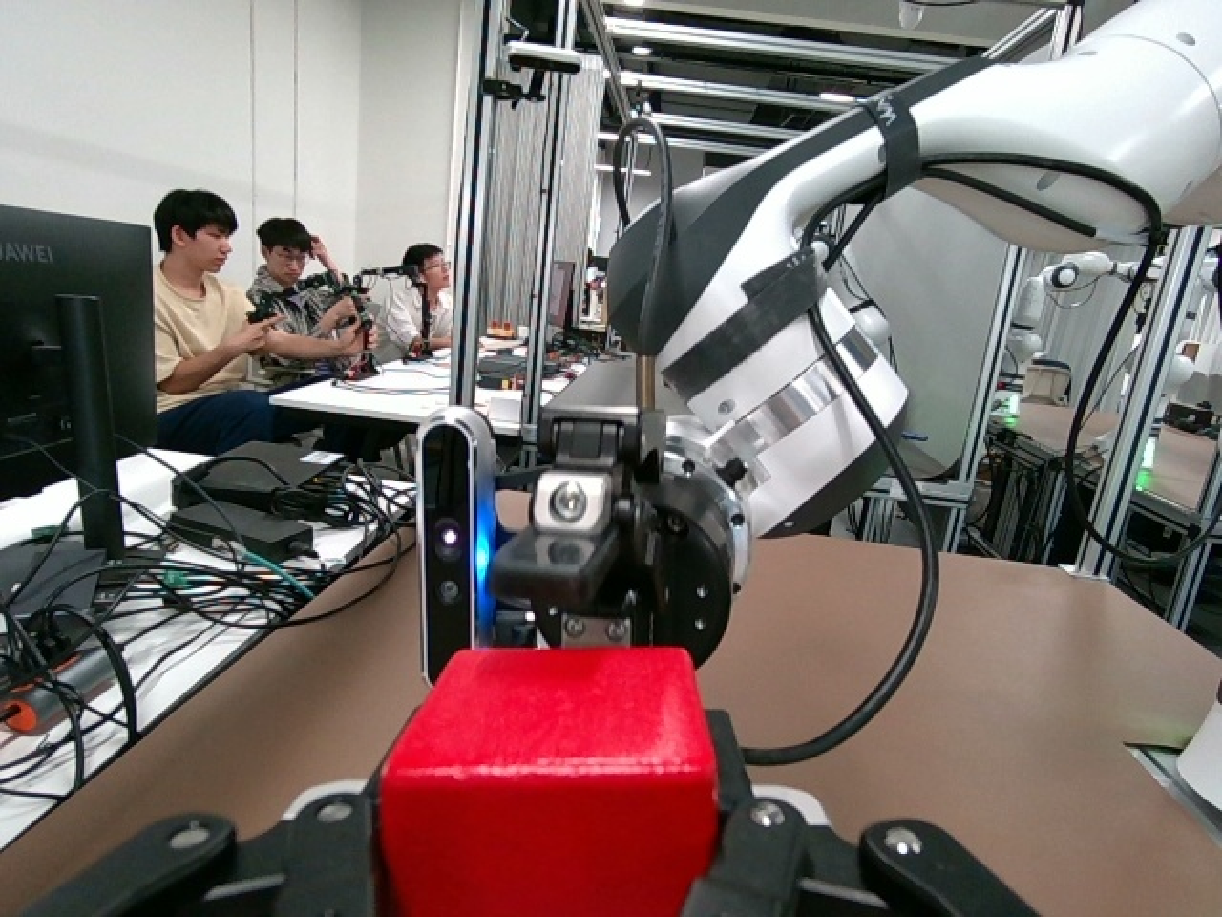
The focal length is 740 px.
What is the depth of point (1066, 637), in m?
1.067
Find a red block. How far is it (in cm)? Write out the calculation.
Pixel: (548, 782)
Endpoints: (382, 782), (715, 782)
Span in the image = 715 − 382 = 333 px
Actual span ≈ 4.9 cm
Depth = focal length × actual span ÷ span in the image = 740 × 4.9 ÷ 333 = 10.9 cm
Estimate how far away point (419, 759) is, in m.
0.113
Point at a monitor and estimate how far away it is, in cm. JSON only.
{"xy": [52, 253], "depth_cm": 87.1}
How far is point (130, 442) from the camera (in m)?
1.098
